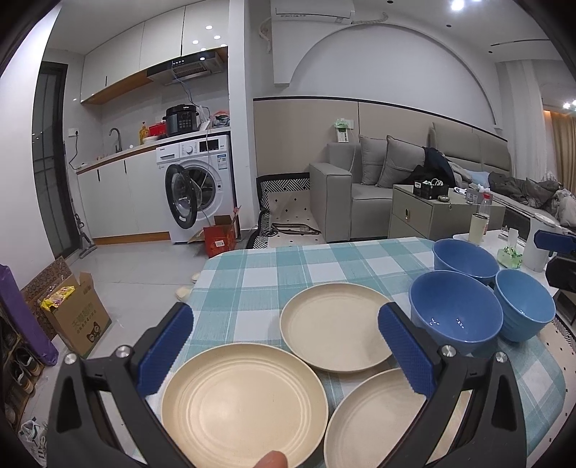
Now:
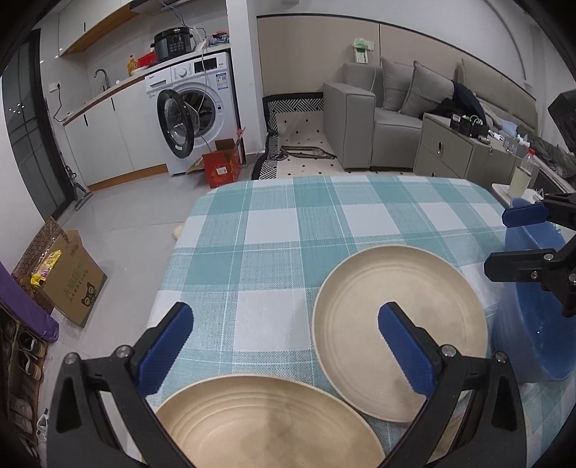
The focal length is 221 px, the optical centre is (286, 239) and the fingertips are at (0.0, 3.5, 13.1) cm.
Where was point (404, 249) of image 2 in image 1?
[345, 285]
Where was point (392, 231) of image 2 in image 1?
[340, 278]
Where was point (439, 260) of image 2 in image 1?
[372, 291]
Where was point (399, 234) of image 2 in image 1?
[345, 279]
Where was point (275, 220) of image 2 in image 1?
[262, 273]
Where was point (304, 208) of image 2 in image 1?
[281, 266]
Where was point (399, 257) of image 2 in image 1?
[339, 290]
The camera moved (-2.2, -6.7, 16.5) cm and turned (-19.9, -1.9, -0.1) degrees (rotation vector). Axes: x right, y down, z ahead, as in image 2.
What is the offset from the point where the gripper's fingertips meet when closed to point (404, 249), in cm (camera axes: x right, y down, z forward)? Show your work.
In image 1: (345, 285)
Lens distortion: too large to triangulate
Estimated depth ≈ 24.1 cm
Right of the camera ≈ 14.4 cm
Down from the camera ≈ 1.3 cm
Offset = (right, down, depth) - fingertips = (14.4, 1.3, 24.1) - (0.0, 3.5, 13.1) = (14.4, -2.2, 11.0) cm
Between the fingers? no
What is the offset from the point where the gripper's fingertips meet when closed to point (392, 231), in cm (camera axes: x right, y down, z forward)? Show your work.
In image 1: (340, 278)
Lens distortion: too large to triangulate
Estimated depth ≈ 29.9 cm
Right of the camera ≈ 15.6 cm
Down from the camera ≈ -1.1 cm
Offset = (right, down, depth) - fingertips = (15.6, -1.1, 29.9) - (0.0, 3.5, 13.1) = (15.6, -4.6, 16.8) cm
Between the fingers? no
